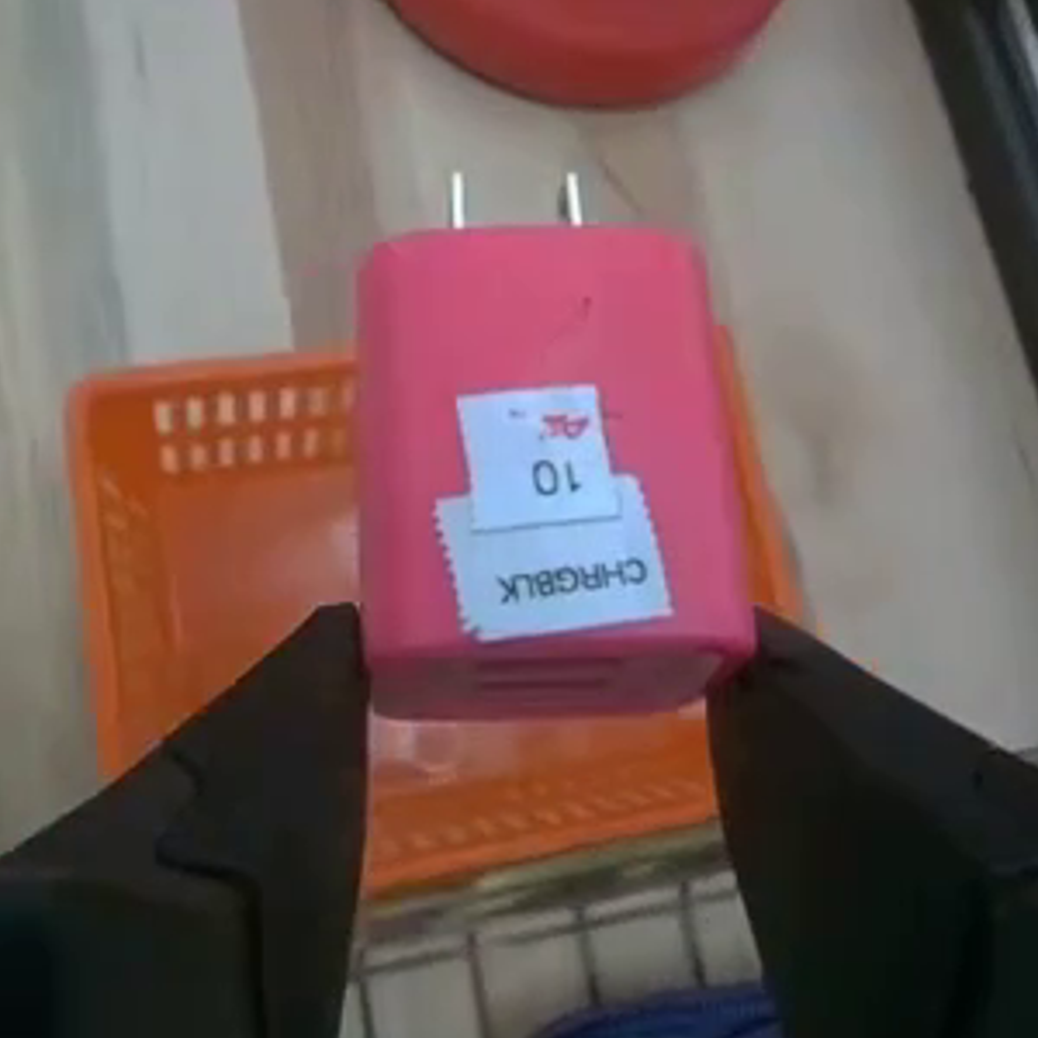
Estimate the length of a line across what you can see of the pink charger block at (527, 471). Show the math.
Physical size ≈ 3.1 cm
Edges: (359, 479), (732, 462)
Size in pixels = √((732 − 359)² + (479 − 462)²) = 373 px
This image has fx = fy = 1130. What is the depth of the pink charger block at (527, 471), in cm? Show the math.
Depth = focal length × physical size ÷ size in pixels = 1130 × 3.1 ÷ 373 = 9.4 cm
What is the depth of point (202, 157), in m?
0.313
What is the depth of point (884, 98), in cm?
36.2
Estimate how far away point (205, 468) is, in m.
0.273
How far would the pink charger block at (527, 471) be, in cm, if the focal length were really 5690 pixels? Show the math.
Depth = focal length × physical size ÷ size in pixels = 5690 × 3.1 ÷ 373 = 47.3 cm
